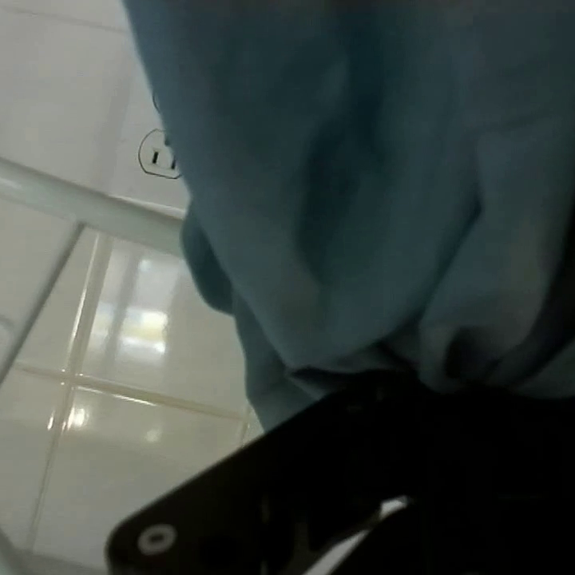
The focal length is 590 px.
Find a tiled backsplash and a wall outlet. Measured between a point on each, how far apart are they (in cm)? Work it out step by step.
Tiled backsplash: pixel (7, 74), depth ≈ 37.6 cm
Wall outlet: pixel (156, 156), depth ≈ 37.0 cm
Offset across the image ≈ 11.1 cm
Depth offset = 37.6 − 37.0 = 0.6 cm
Distance = √(offset across the image² + depth offset²) = √(11.1² + 0.6²) = 11.1 cm
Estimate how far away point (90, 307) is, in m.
0.370
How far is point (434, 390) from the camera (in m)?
0.113
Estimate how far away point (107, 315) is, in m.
0.370
